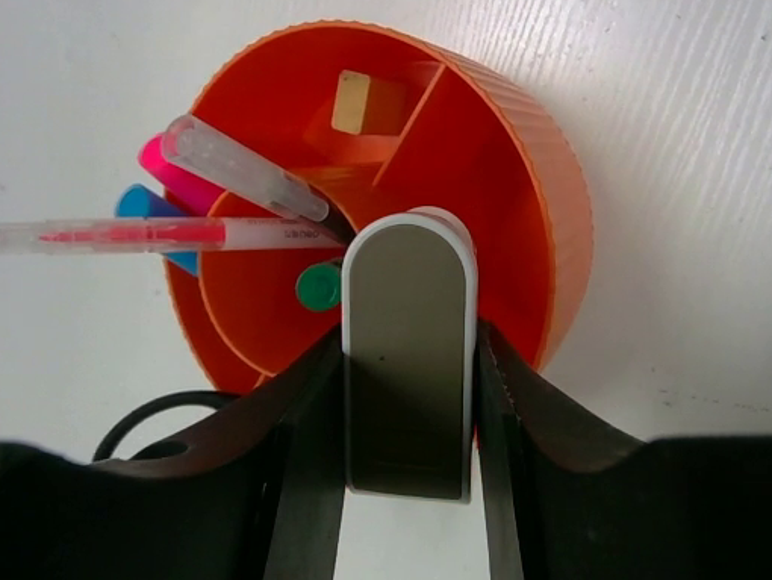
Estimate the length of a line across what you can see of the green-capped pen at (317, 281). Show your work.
True size ≈ 1.4 cm
Endpoints: (317, 264), (317, 311)
Apparent size = 311 − 264 = 47 px
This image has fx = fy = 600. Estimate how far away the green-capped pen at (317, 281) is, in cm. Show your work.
Distance = focal length × true size ÷ apparent size = 600 × 1.4 ÷ 47 = 17.9 cm
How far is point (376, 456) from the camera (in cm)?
12.7
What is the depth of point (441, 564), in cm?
31.0
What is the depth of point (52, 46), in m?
0.359
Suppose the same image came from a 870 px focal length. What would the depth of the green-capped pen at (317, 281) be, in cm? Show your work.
Distance = focal length × true size ÷ apparent size = 870 × 1.4 ÷ 47 = 25.9 cm
